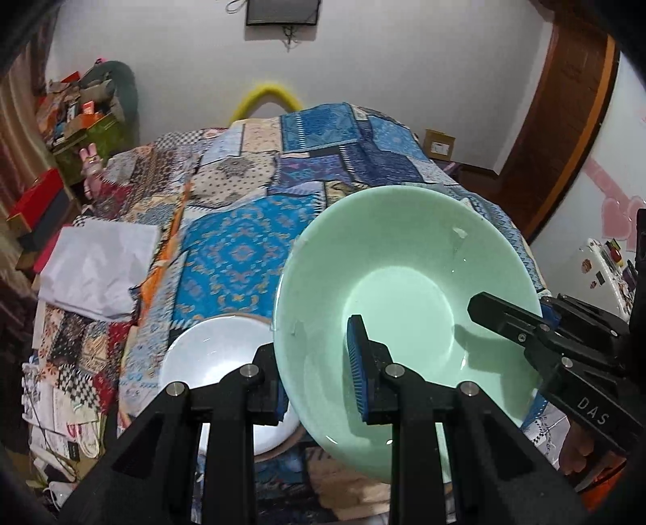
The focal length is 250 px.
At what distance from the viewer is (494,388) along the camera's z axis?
10.7 cm

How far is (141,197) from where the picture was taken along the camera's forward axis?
660mm

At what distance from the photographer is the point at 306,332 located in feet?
0.339

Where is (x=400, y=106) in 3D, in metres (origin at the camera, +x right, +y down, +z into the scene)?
(0.532, -1.076, 1.433)

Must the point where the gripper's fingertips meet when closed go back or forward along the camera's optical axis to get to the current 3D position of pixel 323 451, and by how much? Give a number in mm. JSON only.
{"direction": "forward", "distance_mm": 65}

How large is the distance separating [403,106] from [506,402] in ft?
6.004

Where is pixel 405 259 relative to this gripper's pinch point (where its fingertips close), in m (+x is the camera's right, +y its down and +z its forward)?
(0.049, -0.035, 0.013)

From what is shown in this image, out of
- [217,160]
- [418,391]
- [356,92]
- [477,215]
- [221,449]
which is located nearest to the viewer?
[221,449]

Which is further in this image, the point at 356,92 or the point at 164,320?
the point at 356,92

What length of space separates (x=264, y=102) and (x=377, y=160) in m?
1.112

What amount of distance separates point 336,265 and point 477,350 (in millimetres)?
104

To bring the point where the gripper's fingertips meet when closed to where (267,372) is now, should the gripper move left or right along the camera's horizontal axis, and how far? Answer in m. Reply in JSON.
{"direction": "left", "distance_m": 0.020}

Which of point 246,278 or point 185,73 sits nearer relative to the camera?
point 246,278

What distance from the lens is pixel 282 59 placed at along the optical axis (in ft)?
3.580

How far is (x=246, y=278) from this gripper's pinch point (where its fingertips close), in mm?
231

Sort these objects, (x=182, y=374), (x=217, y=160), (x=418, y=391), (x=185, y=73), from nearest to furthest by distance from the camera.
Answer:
(x=418, y=391), (x=182, y=374), (x=217, y=160), (x=185, y=73)

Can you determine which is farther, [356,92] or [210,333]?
[356,92]

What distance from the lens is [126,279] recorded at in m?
0.461

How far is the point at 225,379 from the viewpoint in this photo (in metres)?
0.072

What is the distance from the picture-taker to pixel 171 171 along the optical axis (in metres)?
0.772

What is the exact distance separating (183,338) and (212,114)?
1.582 m

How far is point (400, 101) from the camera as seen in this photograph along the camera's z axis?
1401mm

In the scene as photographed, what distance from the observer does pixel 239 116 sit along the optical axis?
4.361 ft

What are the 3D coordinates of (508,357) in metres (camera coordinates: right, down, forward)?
(0.111, 0.058, 0.110)

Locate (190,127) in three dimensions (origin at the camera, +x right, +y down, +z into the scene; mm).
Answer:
(-891, -888, 1306)
